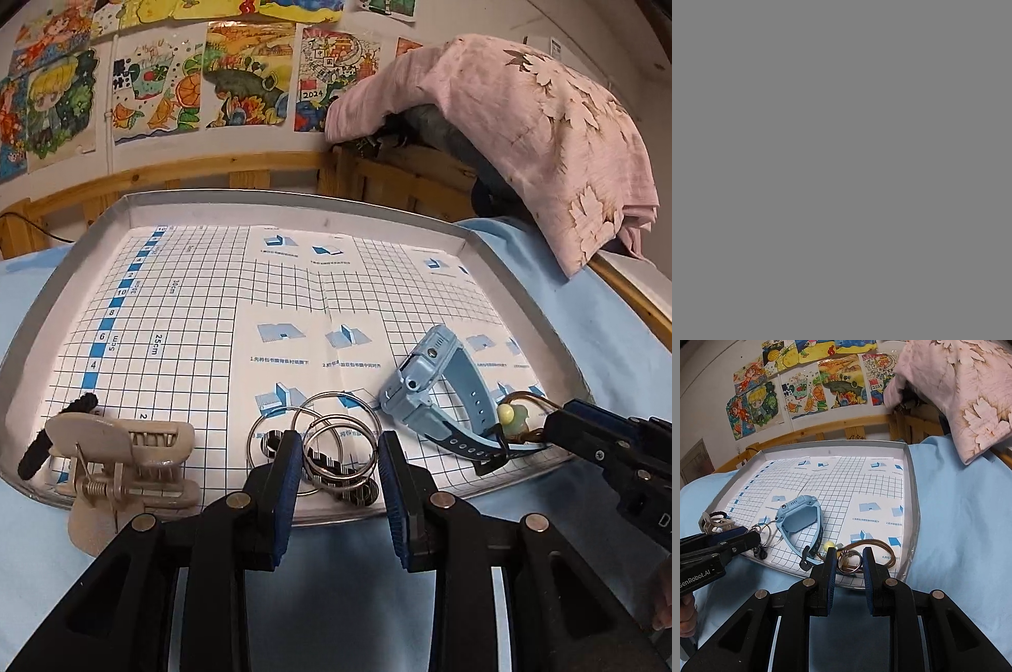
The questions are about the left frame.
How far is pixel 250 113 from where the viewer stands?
29.12 inches

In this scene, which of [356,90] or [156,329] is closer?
[156,329]

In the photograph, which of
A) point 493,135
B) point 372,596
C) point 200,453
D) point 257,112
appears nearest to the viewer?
point 372,596

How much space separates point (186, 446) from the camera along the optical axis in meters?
0.10

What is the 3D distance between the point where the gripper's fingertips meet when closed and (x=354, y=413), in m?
0.04

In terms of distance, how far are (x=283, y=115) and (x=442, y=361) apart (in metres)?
0.95

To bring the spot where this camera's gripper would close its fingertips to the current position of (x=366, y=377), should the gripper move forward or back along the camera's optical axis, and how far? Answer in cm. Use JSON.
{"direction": "forward", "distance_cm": 5.1}

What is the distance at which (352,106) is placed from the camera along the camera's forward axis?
0.67m

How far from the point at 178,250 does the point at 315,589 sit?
0.24 m

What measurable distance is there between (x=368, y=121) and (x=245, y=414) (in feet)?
2.41

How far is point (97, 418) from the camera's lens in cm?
7.1

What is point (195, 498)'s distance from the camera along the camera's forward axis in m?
0.09

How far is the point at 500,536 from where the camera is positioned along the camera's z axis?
0.06 m

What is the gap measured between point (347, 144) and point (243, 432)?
874 mm

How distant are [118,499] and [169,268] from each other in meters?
0.17

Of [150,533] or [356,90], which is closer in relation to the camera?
[150,533]

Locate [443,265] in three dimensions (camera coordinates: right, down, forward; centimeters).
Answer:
(10.5, -7.1, 29.5)

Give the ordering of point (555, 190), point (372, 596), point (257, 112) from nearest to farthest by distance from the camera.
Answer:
point (372, 596) < point (555, 190) < point (257, 112)

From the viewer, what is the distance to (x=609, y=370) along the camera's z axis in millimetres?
194

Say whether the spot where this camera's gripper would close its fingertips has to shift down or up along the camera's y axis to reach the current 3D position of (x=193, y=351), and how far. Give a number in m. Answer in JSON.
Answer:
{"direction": "up", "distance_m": 0.037}

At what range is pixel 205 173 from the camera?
76.4cm

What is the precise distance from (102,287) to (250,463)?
0.17 meters

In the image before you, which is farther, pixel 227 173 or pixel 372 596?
pixel 227 173

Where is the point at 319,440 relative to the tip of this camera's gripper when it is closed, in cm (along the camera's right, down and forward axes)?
(-1.0, 0.5, 1.8)

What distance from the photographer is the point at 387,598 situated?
0.326 ft

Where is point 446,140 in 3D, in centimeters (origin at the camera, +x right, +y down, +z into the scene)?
(18.9, -34.4, 45.6)

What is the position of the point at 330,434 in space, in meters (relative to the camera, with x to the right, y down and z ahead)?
(-0.003, 0.047, 0.149)
